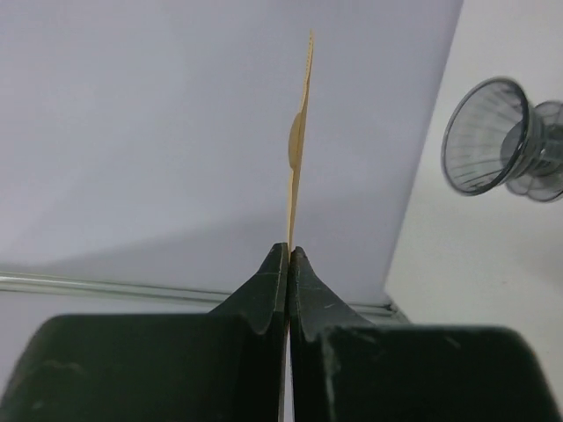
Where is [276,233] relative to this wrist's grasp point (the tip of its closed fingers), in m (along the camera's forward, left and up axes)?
(0.645, 0.023, -0.031)

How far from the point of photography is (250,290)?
0.095m

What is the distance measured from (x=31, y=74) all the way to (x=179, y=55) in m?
0.278

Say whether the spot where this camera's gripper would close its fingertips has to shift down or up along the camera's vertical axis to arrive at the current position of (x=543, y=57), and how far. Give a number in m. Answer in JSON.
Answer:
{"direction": "up", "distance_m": 0.243}

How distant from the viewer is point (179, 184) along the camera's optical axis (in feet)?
2.414

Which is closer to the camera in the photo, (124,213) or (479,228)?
(479,228)

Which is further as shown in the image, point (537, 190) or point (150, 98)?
point (150, 98)

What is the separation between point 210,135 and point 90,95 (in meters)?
0.242

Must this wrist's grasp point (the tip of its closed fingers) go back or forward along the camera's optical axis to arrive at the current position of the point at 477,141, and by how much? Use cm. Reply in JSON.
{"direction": "forward", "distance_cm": 19.8}

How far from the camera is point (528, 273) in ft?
1.544

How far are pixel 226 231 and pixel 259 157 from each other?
18.3 centimetres

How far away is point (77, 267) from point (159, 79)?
1.473ft

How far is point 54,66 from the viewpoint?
2.108 ft

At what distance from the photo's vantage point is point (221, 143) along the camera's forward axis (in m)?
0.724

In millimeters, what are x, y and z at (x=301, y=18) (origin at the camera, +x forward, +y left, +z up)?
(678, -30, 383)

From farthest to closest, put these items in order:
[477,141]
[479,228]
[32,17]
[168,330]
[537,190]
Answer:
[32,17] → [479,228] → [477,141] → [537,190] → [168,330]

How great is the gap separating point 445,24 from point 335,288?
2.093 ft

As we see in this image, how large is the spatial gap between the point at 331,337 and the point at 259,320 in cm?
4.2

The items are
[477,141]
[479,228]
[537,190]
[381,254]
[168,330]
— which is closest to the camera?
[168,330]

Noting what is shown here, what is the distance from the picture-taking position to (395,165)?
78.6 cm

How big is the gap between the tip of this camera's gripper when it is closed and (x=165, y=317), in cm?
11.6

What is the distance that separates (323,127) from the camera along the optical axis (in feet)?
2.435

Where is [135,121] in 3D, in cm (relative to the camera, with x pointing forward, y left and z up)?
(69.0, 30.5, 18.1)

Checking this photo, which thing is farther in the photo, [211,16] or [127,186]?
[127,186]

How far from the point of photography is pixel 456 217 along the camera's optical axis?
0.635m

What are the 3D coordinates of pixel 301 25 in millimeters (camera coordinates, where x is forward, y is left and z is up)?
(681, -30, 371)

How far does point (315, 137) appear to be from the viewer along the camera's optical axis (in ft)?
2.447
